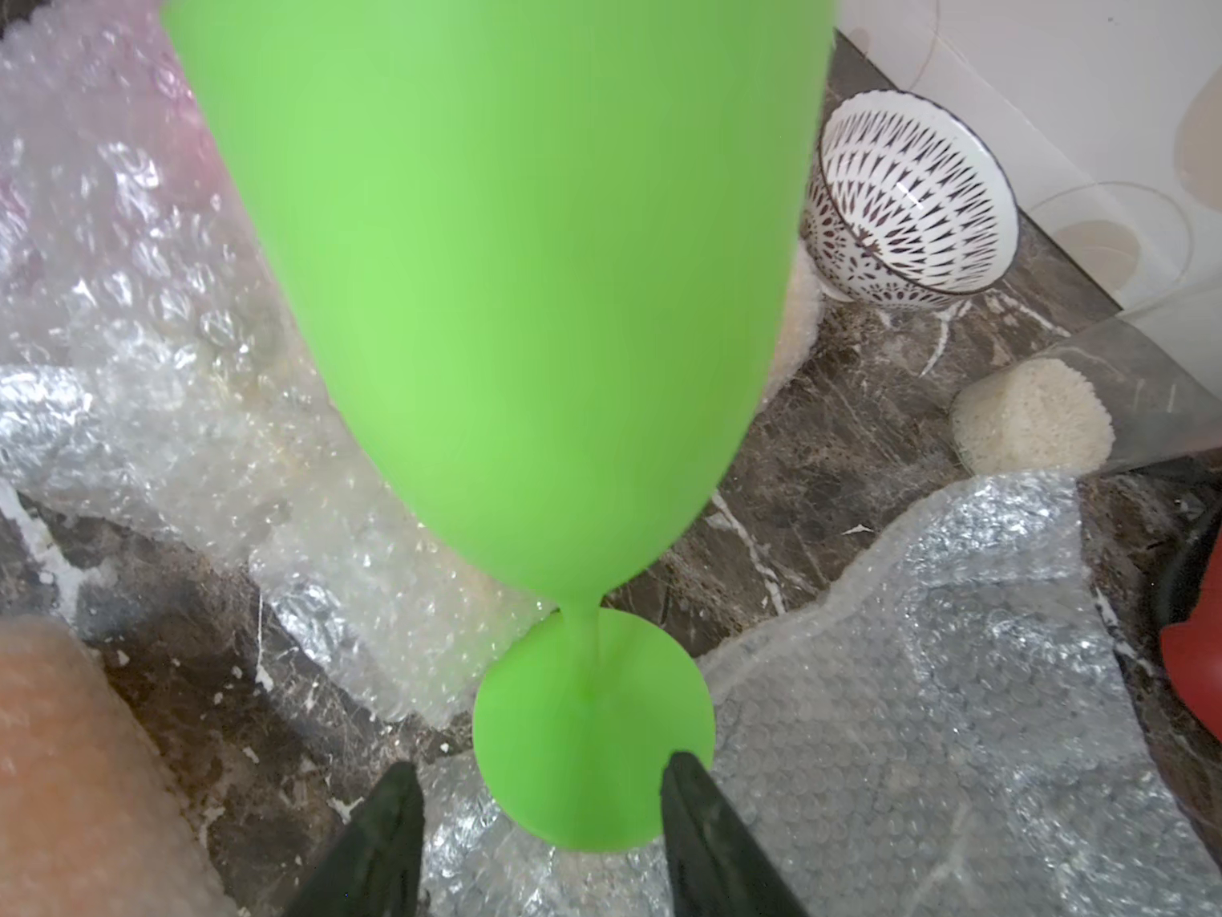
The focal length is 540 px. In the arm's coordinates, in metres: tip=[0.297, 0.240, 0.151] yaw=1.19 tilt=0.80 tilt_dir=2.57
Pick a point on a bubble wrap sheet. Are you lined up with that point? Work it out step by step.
Bubble wrap sheet: pixel (936, 773)
Where the gripper would land if lowered straight down: (481, 718)
Offset right in the picture ≈ 0.212 m
Offset up in the picture ≈ -0.024 m
Picture right, in the arm's axes = (cos(yaw), sin(yaw)) = (cos(1.19), sin(1.19)) = (0.372, 0.928)
Picture up, in the arm's axes = (-sin(yaw), cos(yaw)) = (-0.928, 0.372)
Move = offset right * picture right + offset up * picture up = 0.212 * (0.372, 0.928) + (-0.024) * (-0.928, 0.372) = (0.101, 0.188) m
New position = tip + move = (0.297, 0.240) + (0.101, 0.188) = (0.398, 0.428) m
Distance to move = sqrt(0.101^2 + 0.188^2) = 0.213 m
Lined up (within 0.02 m)? 0.213 >= 0.02, so no
